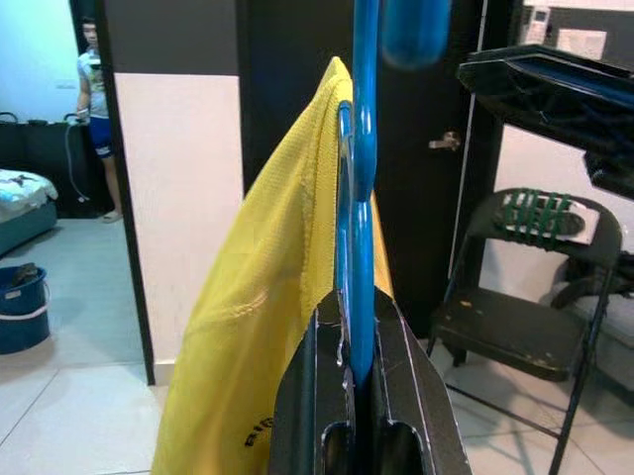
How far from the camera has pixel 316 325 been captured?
0.081 meters

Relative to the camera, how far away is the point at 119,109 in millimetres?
973

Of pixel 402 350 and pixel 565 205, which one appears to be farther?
pixel 565 205

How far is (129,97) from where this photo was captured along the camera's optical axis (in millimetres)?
967

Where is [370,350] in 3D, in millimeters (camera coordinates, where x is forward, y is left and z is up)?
(75, -10, -22)

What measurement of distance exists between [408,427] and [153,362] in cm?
122.2

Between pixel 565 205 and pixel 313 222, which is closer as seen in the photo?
pixel 313 222

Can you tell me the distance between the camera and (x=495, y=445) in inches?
39.65

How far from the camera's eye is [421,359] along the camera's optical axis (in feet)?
0.249

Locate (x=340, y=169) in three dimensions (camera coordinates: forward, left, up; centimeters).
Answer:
(11.5, -0.6, 1.9)

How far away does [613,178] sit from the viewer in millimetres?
152

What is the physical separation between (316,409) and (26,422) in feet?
4.276

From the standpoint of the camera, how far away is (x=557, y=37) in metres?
1.017

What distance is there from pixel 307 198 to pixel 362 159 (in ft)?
0.225

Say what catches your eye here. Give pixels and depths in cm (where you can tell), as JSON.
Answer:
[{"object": "shirt", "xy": [257, 327]}, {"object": "distant person", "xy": [95, 120]}, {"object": "folding chair", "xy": [526, 298]}, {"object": "blue bar", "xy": [362, 197], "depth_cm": 8.4}]

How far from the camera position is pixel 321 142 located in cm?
14.0

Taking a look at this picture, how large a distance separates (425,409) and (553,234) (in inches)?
42.90

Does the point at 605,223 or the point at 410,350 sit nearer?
the point at 410,350
